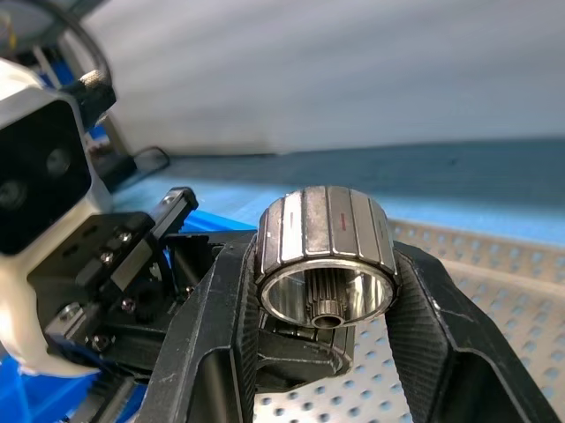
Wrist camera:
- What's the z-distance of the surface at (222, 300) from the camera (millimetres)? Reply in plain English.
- Somewhere near 67 millimetres.
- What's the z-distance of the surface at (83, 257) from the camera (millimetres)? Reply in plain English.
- Somewhere near 116 millimetres.
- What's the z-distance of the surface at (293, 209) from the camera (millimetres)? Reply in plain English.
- Somewhere near 84 millimetres.
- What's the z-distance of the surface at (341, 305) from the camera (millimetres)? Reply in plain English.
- Somewhere near 91 millimetres.
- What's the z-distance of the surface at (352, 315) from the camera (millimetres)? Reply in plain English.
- Somewhere near 94 millimetres.
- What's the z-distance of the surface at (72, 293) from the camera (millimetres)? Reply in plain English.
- Somewhere near 110 millimetres.
